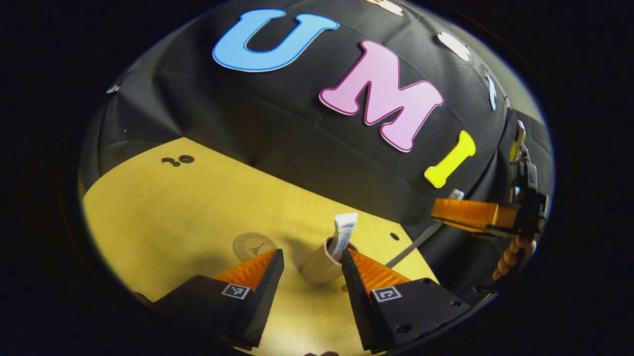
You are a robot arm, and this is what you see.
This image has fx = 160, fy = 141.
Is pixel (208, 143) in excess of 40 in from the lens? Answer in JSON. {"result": false}
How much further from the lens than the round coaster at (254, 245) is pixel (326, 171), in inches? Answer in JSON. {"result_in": 10.5}
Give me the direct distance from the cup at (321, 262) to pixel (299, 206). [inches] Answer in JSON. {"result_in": 10.0}
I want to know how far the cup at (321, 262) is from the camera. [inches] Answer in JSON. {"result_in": 9.4}
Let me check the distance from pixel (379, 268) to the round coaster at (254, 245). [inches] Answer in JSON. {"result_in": 9.8}
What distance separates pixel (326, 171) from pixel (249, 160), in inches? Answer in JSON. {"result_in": 10.8}
